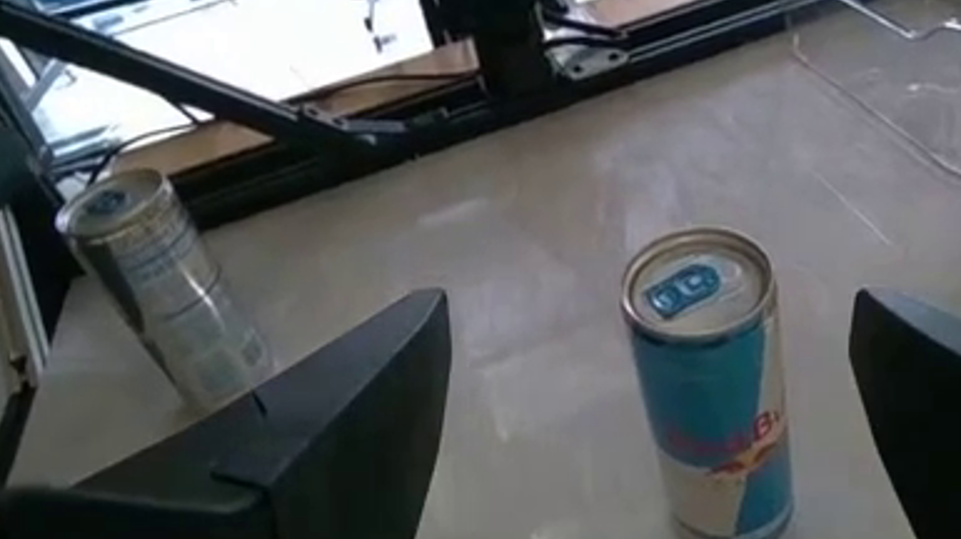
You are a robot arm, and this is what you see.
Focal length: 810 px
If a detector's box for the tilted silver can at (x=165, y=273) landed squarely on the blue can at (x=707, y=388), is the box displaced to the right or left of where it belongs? right
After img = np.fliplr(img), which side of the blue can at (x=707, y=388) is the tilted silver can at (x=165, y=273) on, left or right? right
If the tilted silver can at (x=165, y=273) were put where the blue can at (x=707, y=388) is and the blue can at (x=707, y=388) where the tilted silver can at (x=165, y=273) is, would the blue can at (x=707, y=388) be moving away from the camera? yes
